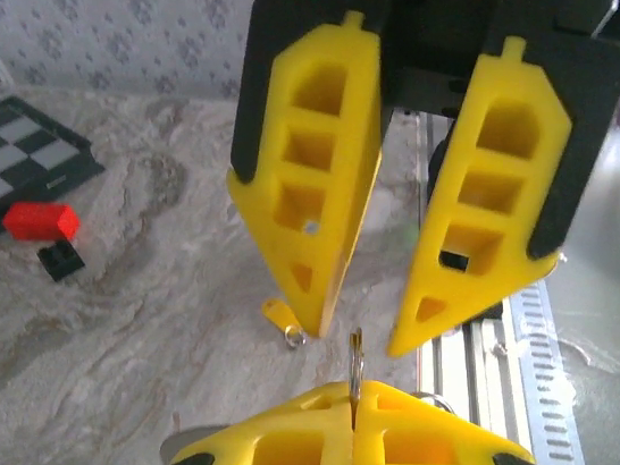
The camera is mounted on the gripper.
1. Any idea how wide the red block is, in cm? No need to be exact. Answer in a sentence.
From the image, the width of the red block is estimated at 4 centimeters.
